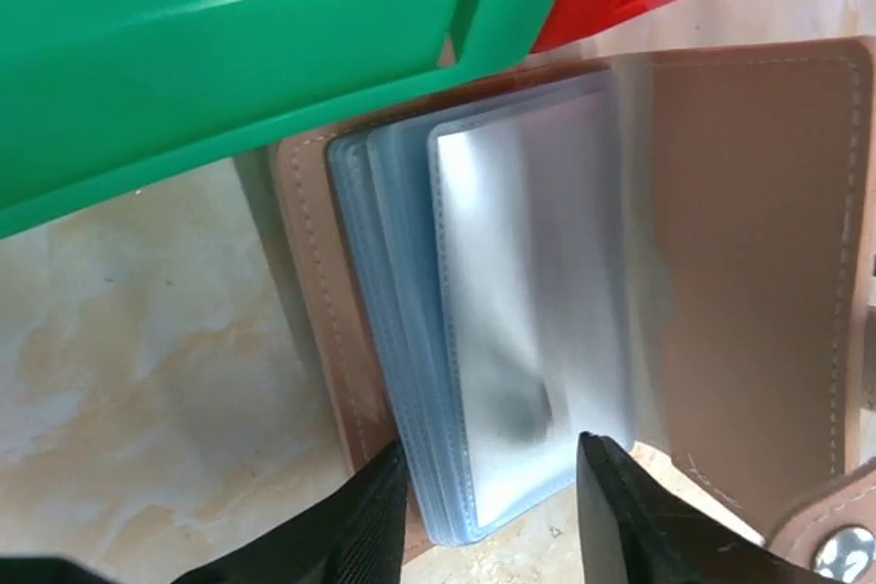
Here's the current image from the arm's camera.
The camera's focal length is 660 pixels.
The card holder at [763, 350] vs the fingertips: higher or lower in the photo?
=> The card holder at [763, 350] is higher in the photo.
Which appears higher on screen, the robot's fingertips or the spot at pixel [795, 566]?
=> In the image, the robot's fingertips appear higher than the spot at pixel [795, 566].
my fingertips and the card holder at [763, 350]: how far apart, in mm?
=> Something like 61 millimeters.
